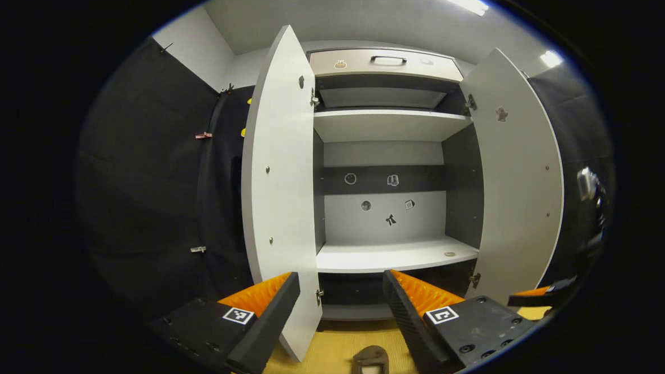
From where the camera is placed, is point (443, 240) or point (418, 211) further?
point (418, 211)

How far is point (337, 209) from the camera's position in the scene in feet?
2.24

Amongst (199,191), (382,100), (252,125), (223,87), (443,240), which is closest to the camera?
(252,125)

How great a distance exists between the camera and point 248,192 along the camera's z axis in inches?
6.95

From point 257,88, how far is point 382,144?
579 mm

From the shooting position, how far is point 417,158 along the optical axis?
0.66 metres

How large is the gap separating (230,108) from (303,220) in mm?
1054

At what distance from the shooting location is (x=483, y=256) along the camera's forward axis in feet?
1.03

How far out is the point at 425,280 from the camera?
0.56 m

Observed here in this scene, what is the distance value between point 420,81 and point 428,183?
1.461ft

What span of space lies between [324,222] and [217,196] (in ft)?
2.21

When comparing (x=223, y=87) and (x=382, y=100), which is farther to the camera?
(x=223, y=87)

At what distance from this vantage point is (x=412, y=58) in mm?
405

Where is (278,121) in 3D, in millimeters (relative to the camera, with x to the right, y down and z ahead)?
(-81, -109, 243)

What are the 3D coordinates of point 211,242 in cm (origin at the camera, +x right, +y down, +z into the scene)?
(-69.5, 35.4, 81.8)

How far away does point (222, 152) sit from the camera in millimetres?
894

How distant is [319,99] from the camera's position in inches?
22.56
